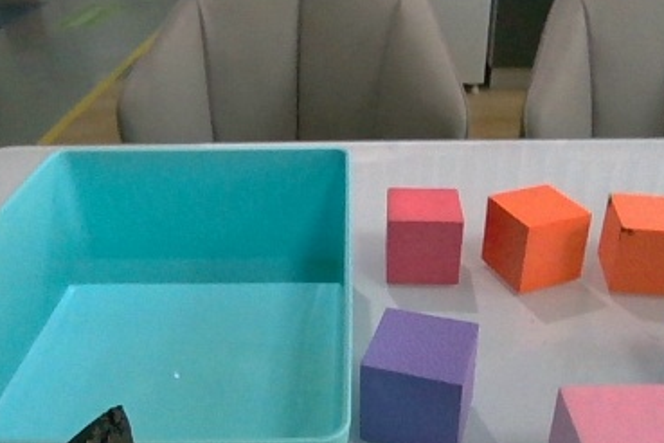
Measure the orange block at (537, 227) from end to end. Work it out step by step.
Actual size ≈ 8.6 cm
Endpoints: (530, 290), (542, 186)
Apparent size = √((542 − 530)² + (290 − 186)²) = 105 px
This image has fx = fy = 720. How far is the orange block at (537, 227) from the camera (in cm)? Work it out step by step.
Depth = focal length × actual size / apparent size = 720 × 8.6 / 105 = 59.0 cm
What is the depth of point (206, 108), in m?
1.033
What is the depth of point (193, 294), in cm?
57.4
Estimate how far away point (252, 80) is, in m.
1.010
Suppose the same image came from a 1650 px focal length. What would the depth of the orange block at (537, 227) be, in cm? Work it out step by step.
Depth = focal length × actual size / apparent size = 1650 × 8.6 / 105 = 135.1 cm
